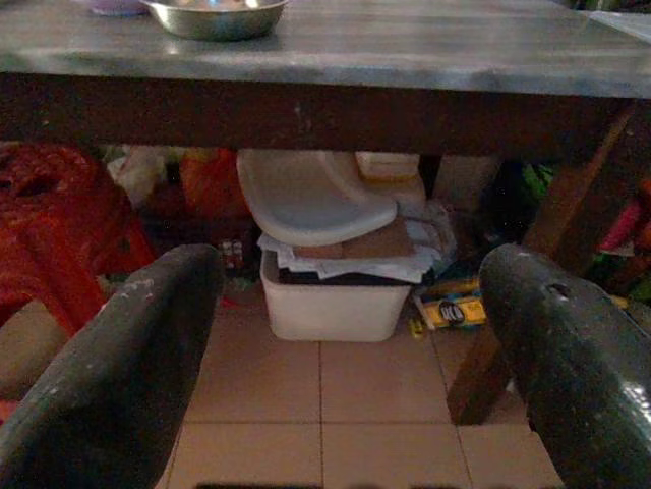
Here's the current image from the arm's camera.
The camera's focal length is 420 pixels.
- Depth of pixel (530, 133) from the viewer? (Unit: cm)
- Roughly 40.6 cm.
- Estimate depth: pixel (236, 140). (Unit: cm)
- Roughly 39.2 cm.
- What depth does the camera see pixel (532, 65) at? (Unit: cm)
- Its depth is about 38.7 cm.
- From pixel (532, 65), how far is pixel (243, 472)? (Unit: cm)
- Roughly 77.7 cm in a straight line.
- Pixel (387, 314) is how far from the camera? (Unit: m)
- The depth is 0.902 m.
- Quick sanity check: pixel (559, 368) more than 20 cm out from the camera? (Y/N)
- N.
